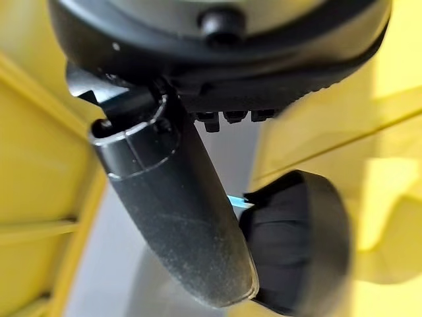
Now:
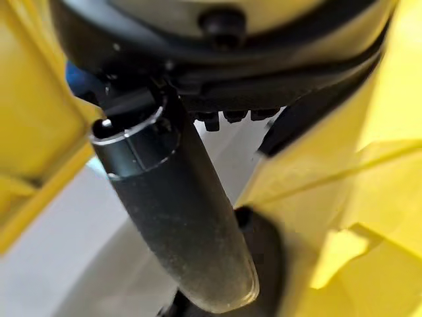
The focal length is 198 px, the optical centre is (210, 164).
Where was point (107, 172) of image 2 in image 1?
on the gripper
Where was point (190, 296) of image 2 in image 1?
on the gripper
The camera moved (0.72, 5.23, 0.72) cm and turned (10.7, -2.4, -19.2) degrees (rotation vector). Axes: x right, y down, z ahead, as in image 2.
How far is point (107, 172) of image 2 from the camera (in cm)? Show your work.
Match in image 1: it moves with the camera, so can't triangulate
Depth by eye ~ 5.8 cm
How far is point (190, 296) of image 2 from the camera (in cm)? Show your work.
Match in image 1: it moves with the camera, so can't triangulate
Depth by eye ~ 8.3 cm
